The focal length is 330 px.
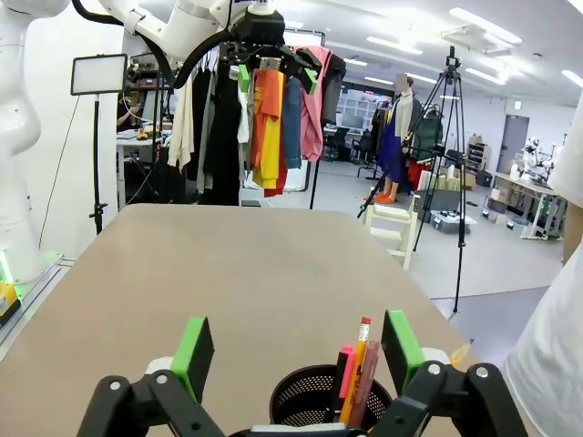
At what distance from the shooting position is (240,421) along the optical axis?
10.70 inches

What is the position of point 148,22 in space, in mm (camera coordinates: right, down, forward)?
(-274, -391, 506)

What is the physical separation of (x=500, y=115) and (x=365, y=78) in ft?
8.978

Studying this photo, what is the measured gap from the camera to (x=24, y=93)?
51.9cm

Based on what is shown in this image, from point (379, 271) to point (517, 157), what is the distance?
5565mm

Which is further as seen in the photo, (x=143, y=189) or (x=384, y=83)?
(x=384, y=83)

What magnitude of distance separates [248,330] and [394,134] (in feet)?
14.039

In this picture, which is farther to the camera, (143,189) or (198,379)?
(143,189)

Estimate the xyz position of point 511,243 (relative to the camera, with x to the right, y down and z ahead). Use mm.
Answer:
(2826, 211, 3612)

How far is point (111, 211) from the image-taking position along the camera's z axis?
1780mm

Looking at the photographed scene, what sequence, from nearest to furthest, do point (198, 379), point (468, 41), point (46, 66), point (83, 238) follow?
point (198, 379)
point (46, 66)
point (83, 238)
point (468, 41)

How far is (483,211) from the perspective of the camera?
15.364 ft

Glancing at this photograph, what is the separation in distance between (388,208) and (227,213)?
224.3cm

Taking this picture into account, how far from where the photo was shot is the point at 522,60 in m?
3.812

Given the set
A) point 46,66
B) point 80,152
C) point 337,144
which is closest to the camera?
point 46,66

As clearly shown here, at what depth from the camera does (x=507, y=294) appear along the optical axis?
2.393m

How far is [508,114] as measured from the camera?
5186 millimetres

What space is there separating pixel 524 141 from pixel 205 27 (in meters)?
6.698

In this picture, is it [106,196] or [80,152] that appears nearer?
[80,152]

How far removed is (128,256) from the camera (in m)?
0.537

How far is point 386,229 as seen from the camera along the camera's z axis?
10.024 feet

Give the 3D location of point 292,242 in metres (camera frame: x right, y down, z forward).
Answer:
(0.003, 0.031, 0.671)

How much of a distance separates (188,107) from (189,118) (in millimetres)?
61
